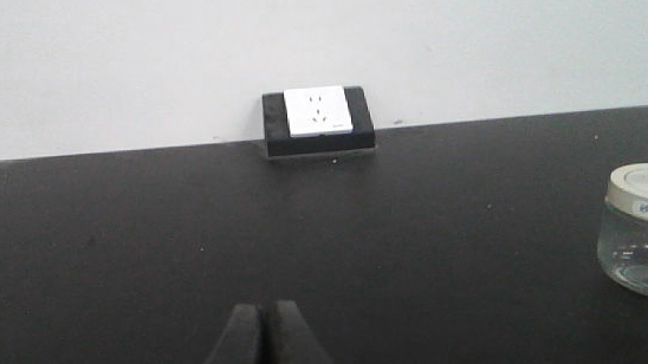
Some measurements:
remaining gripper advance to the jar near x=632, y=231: 10.5 inches
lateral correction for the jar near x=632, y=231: right
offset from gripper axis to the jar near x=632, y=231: 10.2 inches to the right, then 4.0 inches down
